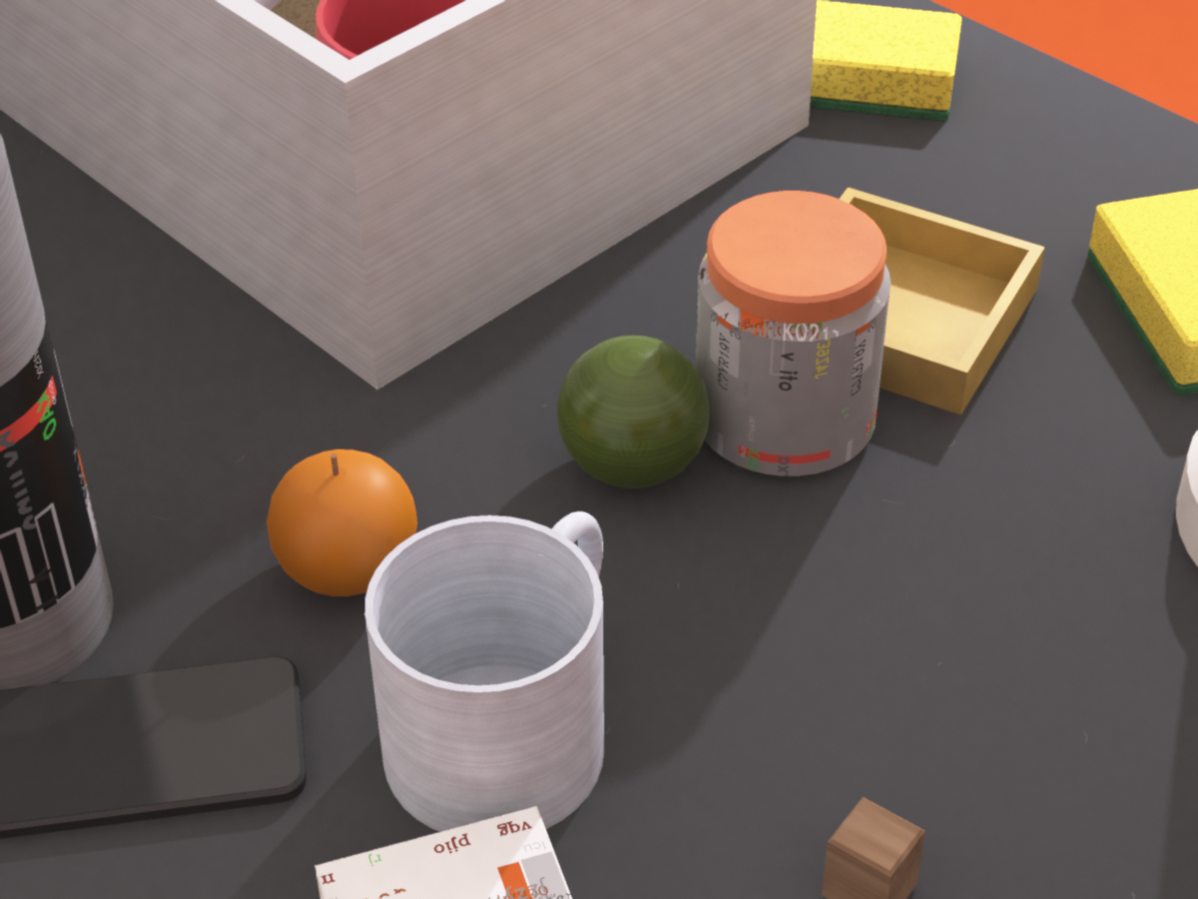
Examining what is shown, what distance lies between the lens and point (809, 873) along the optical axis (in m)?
0.81

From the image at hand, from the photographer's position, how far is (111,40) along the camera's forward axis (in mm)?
1026

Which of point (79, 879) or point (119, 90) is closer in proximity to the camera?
point (79, 879)

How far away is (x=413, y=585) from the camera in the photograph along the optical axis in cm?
82.4

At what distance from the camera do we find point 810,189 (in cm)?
111.2

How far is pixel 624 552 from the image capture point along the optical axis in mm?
926

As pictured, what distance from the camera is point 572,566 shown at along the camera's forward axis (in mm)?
811

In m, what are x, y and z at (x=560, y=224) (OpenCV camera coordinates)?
(-0.019, -0.109, 1.039)

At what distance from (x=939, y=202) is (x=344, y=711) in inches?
17.05

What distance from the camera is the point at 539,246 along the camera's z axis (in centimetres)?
103.6

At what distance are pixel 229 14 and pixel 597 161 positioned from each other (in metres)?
0.20

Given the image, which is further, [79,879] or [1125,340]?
[1125,340]

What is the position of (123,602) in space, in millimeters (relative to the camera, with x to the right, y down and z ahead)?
(-200, 65, 907)

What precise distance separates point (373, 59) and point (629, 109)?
173 mm

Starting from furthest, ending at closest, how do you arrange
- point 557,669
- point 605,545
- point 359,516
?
point 605,545 → point 359,516 → point 557,669

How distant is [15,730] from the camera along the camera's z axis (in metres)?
0.85

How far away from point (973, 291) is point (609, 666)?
0.29 m
